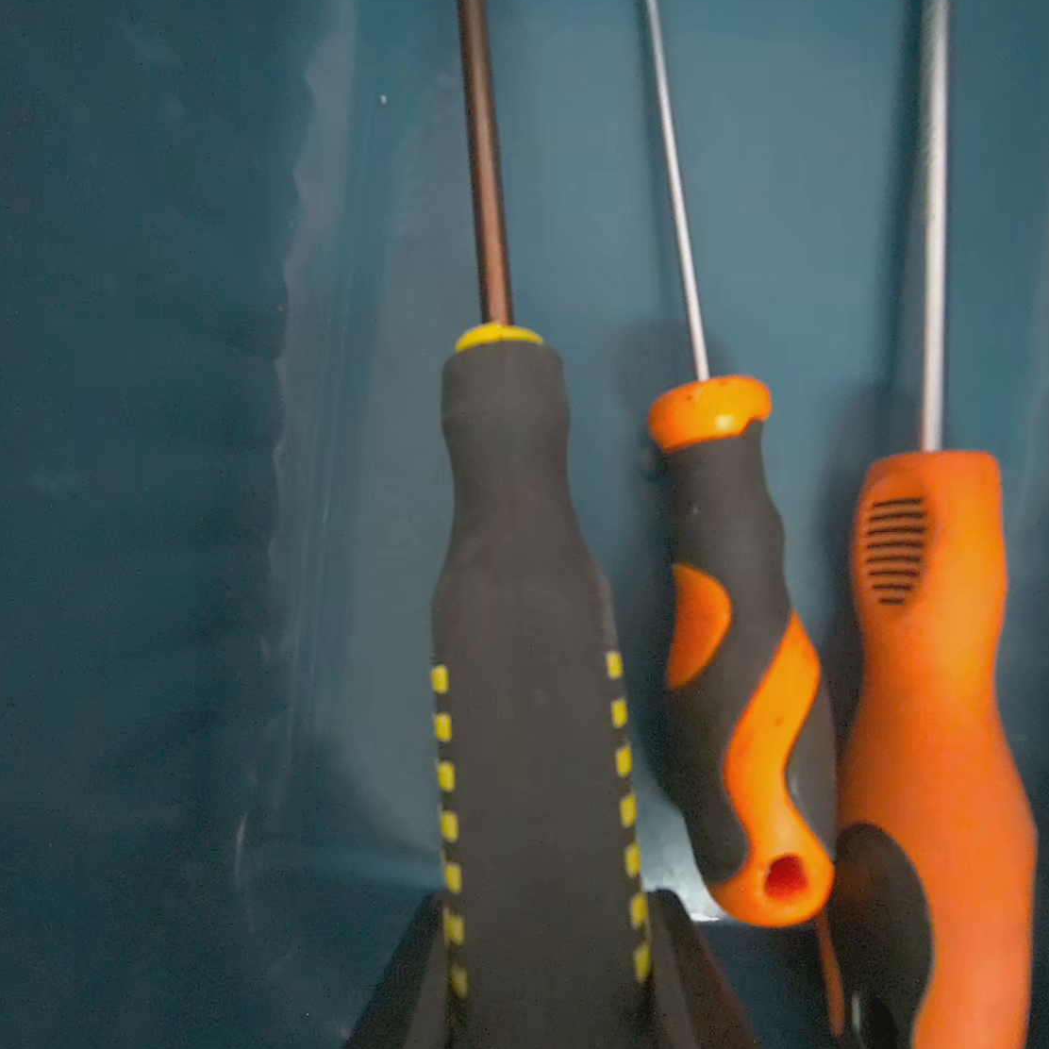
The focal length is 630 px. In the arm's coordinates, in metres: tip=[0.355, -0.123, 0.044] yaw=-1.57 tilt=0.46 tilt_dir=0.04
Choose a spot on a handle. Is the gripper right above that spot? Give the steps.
Handle: at (753, 753)
Spot straight below the gripper: (514, 900)
Gap right in the image: about 0.036 m
Gap up in the image: about 0.020 m
Image right, in the arm's axes = (cos(yaw), sin(yaw)) = (cos(-1.57), sin(-1.57)) = (0.001, -1.000)
Image up, in the arm's axes = (-sin(yaw), cos(yaw)) = (1.000, 0.001)
Move = gap right * image right + gap up * image up = 0.036 * (0.001, -1.000) + 0.020 * (1.000, 0.001) = (0.020, -0.036) m
New position = tip + move = (0.355, -0.123) + (0.020, -0.036) = (0.375, -0.159) m
Distance to move = sqrt(0.020^2 + (-0.036)^2) = 0.041 m
Lined up (within 0.02 m)? 0.041 >= 0.02, so no
